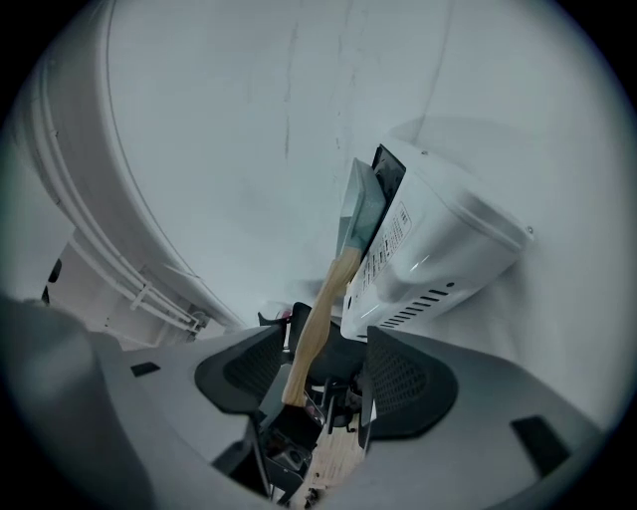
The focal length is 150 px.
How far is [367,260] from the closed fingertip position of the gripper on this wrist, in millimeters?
124

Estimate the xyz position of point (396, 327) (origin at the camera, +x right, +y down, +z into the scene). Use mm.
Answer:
(96, 92, 166)

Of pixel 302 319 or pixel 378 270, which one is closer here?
pixel 378 270

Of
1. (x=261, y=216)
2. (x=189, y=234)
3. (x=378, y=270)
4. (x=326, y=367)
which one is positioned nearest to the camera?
(x=378, y=270)

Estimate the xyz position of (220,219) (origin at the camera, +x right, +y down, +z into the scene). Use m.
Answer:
(-0.464, -0.159, 0.614)

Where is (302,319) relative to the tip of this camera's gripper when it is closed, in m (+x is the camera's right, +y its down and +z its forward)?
(-0.096, 0.316, 0.697)

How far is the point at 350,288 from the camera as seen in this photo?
0.261m

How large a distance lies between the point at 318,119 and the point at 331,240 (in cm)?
38.8

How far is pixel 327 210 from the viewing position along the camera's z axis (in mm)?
469

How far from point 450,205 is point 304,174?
404 millimetres

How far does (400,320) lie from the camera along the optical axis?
0.491 feet

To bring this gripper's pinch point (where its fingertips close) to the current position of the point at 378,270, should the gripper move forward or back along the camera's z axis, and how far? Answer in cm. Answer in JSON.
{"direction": "forward", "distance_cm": 3.8}

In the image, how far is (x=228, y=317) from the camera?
279.2cm

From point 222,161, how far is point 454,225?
59.7 centimetres

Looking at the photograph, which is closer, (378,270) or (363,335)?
(378,270)

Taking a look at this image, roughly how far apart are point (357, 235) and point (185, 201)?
843 millimetres

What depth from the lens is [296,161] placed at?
373 millimetres

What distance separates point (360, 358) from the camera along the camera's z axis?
0.709 meters

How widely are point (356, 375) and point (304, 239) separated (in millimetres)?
818

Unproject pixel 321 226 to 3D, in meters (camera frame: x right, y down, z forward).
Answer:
(0.006, -0.096, 0.523)

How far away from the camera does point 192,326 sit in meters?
2.180

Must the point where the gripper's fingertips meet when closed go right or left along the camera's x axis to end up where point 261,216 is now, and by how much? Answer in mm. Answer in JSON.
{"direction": "left", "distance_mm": 222}

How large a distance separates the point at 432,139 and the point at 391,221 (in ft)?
0.750

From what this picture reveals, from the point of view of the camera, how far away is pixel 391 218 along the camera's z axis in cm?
14.3

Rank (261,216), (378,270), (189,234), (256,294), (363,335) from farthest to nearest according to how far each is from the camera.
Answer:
(256,294) > (189,234) > (261,216) > (363,335) > (378,270)

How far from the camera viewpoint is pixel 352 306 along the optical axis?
21.5 cm

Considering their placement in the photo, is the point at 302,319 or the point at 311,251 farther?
the point at 302,319
